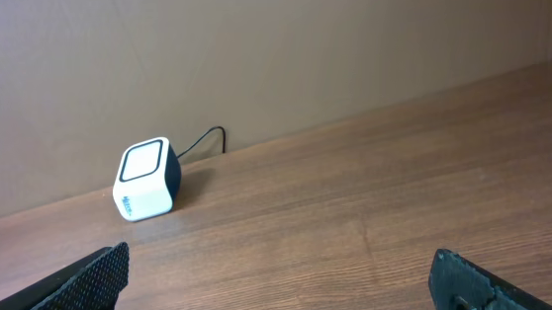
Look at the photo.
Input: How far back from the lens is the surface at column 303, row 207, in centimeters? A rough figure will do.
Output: 42 centimeters.
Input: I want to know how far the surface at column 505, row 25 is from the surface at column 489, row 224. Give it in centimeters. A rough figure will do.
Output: 43 centimeters.
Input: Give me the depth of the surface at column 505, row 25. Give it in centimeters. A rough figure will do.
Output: 55 centimeters.
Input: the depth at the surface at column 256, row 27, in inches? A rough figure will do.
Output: 22 inches.
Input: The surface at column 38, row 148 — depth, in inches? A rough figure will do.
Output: 26 inches.
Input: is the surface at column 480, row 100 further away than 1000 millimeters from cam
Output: Nope.
